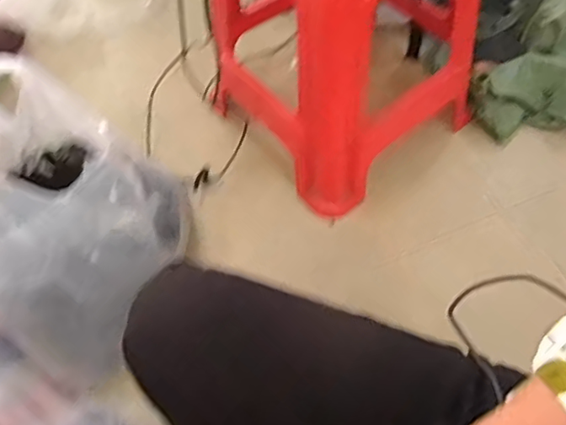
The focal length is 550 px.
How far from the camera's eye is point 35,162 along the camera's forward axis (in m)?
0.87

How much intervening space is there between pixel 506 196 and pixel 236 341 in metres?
0.76

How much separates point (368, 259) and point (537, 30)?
0.65m

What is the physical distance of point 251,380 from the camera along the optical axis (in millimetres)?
412

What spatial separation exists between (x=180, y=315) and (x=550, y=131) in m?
0.88

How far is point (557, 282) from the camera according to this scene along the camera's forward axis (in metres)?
0.97

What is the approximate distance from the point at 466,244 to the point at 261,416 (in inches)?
27.14

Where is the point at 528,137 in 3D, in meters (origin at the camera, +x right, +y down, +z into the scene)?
(0.472, -0.145, 1.038)

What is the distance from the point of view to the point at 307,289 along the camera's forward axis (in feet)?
3.04

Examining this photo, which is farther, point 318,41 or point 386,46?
point 386,46

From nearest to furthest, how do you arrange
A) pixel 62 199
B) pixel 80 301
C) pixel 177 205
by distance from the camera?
1. pixel 62 199
2. pixel 80 301
3. pixel 177 205

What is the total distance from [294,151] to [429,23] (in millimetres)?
403

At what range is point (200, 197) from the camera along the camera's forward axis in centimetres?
101.7

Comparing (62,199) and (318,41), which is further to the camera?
(318,41)

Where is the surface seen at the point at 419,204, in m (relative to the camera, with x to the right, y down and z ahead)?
(0.252, -0.016, 1.009)

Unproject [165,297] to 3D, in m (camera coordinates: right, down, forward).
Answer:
(-0.088, 0.063, 0.426)

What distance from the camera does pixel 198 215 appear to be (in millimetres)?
992

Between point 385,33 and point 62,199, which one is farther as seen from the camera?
point 385,33

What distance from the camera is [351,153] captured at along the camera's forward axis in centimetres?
94.7

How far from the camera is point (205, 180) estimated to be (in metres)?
1.05

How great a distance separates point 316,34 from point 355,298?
0.44 meters

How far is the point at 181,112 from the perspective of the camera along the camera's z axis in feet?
3.57

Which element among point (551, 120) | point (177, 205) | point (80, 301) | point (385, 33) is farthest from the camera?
point (385, 33)
